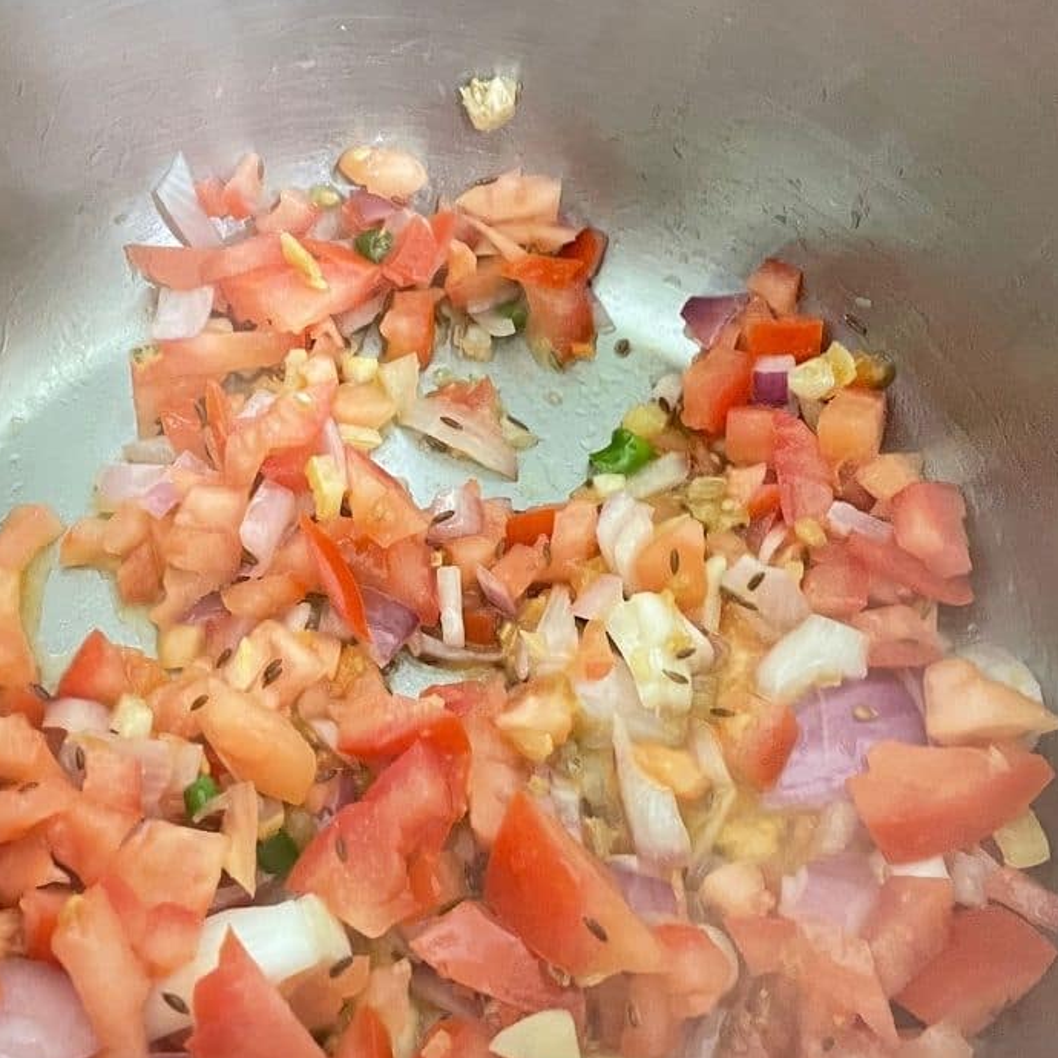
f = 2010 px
Judging from the image, the white onion piece located at (264, 945) is about 2.7 cm long.
The white onion piece located at (264, 945) measures 1.1 cm across.
